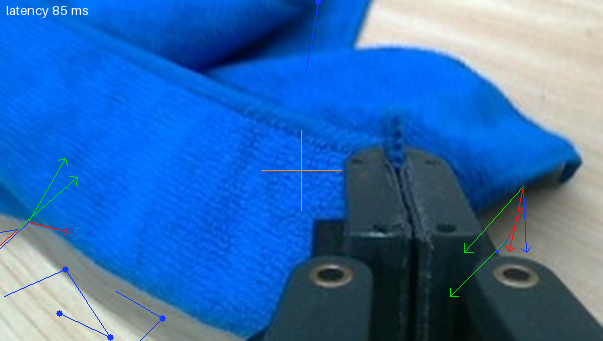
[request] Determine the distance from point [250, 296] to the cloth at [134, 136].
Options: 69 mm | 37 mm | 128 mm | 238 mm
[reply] 69 mm
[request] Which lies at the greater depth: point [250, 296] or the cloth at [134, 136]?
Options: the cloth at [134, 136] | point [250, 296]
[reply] the cloth at [134, 136]
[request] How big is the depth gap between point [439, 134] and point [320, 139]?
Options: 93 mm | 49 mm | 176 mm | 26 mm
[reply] 26 mm
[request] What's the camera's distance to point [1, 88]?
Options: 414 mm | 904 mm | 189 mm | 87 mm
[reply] 189 mm
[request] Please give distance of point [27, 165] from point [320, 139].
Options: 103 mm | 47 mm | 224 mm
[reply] 103 mm
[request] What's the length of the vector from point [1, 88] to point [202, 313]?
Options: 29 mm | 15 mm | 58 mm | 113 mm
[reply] 113 mm
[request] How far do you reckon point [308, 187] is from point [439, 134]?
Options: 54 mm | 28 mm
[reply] 54 mm
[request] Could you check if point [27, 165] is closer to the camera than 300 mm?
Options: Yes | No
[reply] Yes
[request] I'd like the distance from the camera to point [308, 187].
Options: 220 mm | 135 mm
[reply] 135 mm
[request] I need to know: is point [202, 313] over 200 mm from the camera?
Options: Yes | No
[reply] No
